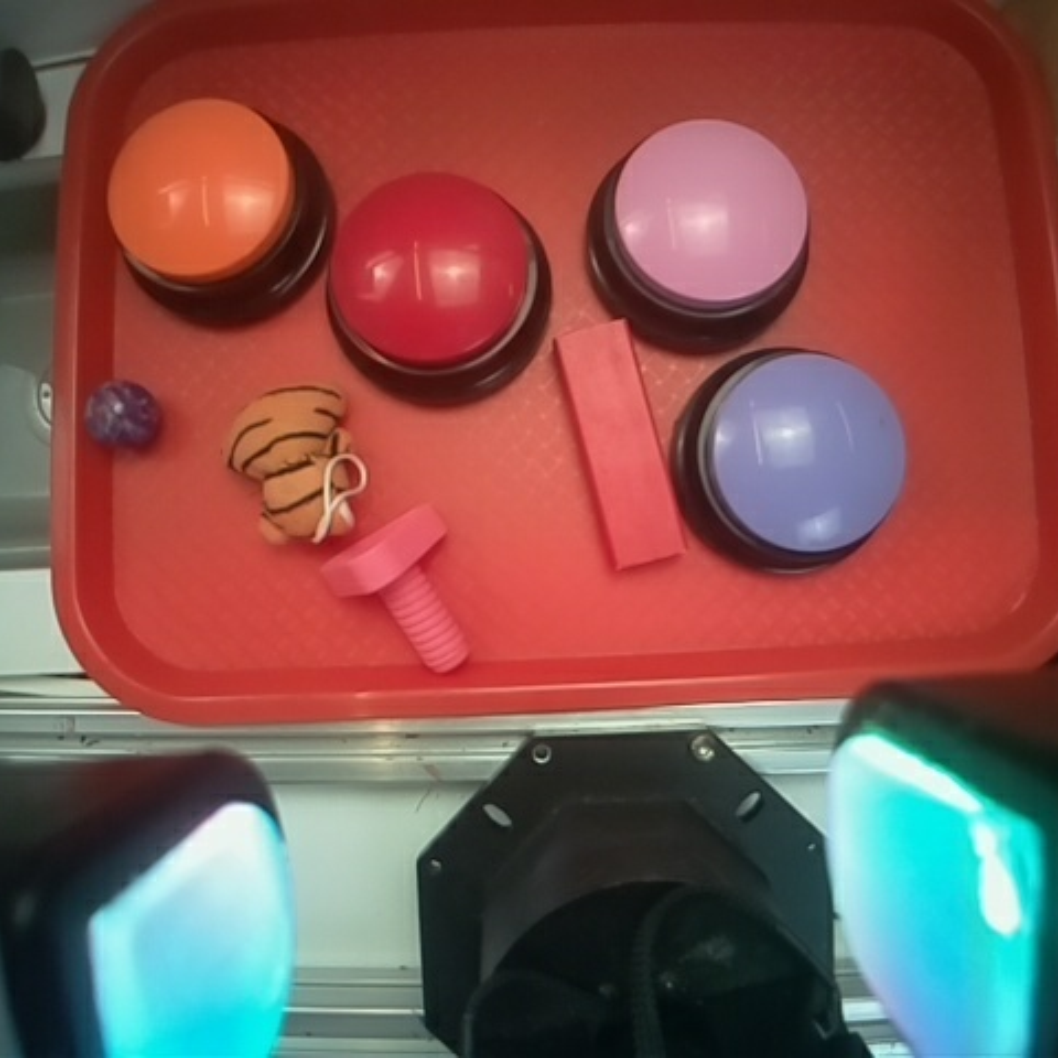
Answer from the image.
The depth of the purple button at (713, 199) is 25.6 cm.
Measured across, the purple button at (713, 199) comes to 6.9 cm.
